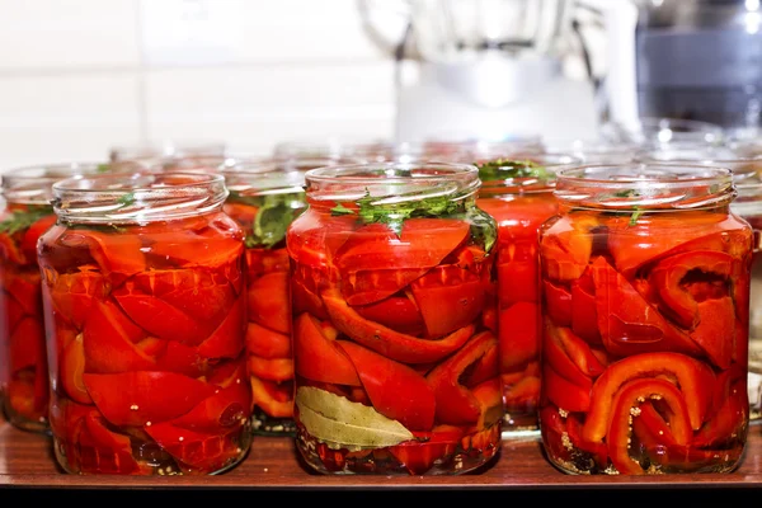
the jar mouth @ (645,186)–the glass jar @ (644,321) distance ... 0.060 meters
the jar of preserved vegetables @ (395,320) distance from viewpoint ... 0.646 meters
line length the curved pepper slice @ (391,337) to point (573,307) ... 0.085 meters
